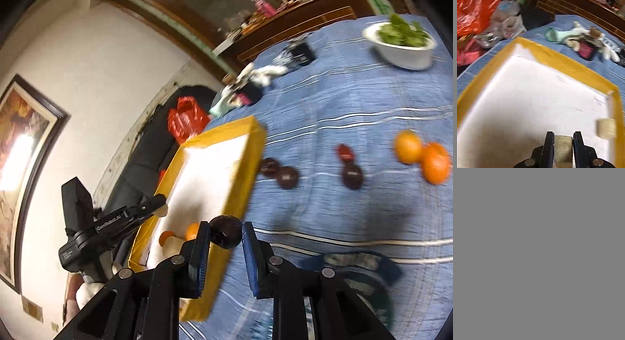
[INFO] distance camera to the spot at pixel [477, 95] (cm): 17.8
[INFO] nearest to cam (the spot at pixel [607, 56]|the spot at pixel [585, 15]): spot at pixel [607, 56]
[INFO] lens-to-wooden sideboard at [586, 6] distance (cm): 98.9
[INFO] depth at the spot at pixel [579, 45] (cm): 35.8
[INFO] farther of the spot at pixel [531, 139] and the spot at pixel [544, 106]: spot at pixel [544, 106]
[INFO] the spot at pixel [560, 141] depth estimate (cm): 11.2
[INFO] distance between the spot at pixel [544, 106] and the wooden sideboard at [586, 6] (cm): 110.0
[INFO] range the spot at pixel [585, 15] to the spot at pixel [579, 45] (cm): 88.2
